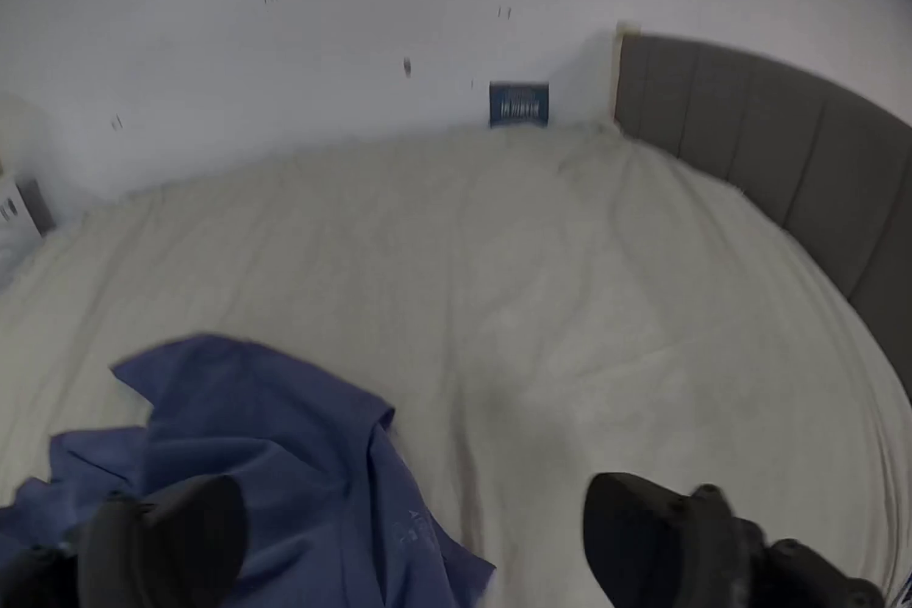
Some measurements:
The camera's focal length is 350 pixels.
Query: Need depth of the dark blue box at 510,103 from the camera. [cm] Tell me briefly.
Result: The camera sees the dark blue box at 510,103 at a depth of 84.8 cm.
